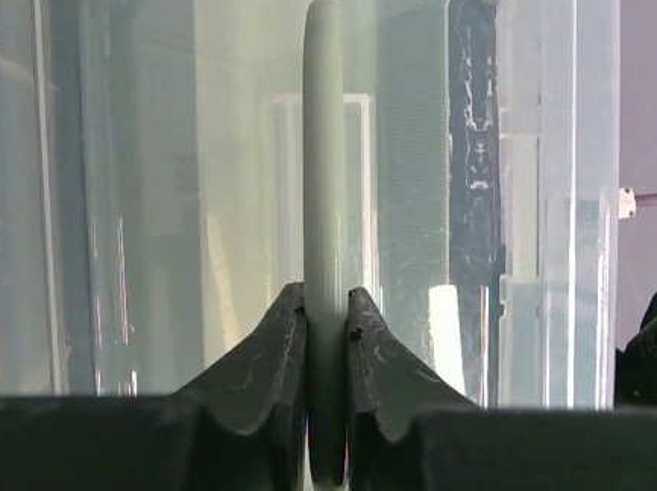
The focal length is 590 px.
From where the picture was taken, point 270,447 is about 0.07 m away.
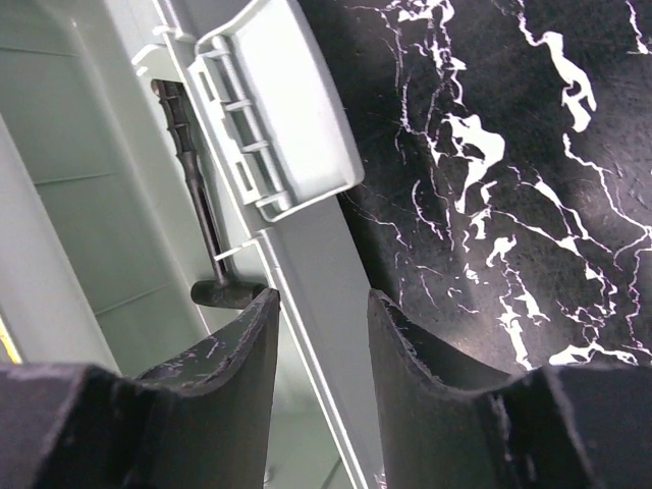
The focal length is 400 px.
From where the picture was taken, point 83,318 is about 0.24 m away.
